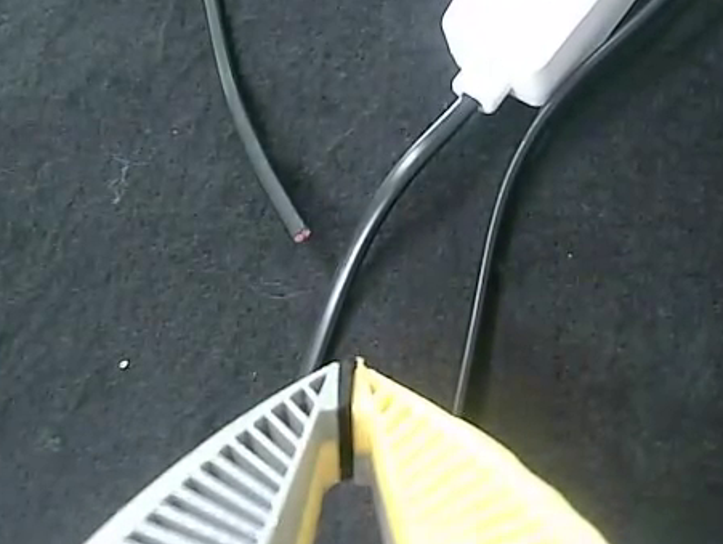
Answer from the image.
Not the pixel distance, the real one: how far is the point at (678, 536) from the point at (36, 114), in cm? 20.0 cm.
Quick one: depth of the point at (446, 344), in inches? 6.2 in.
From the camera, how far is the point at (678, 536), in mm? 134 mm.
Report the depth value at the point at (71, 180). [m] 0.207 m.
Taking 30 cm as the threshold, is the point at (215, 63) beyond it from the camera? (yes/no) No.
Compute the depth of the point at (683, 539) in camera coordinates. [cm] 13.3 cm.
